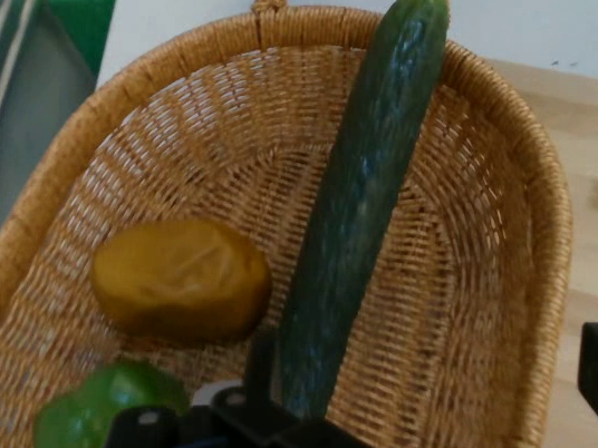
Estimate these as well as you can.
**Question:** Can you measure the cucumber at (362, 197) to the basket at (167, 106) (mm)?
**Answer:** Approximately 144 mm.

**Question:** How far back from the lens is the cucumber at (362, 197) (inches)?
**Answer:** Looks like 12.4 in.

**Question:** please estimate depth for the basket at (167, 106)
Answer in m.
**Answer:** It's roughly 0.395 m from the lens.

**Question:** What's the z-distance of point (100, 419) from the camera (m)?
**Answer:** Somewhere near 0.267 m.

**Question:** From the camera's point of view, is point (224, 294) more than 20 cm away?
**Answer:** Yes.

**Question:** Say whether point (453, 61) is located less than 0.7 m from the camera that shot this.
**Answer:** Yes.

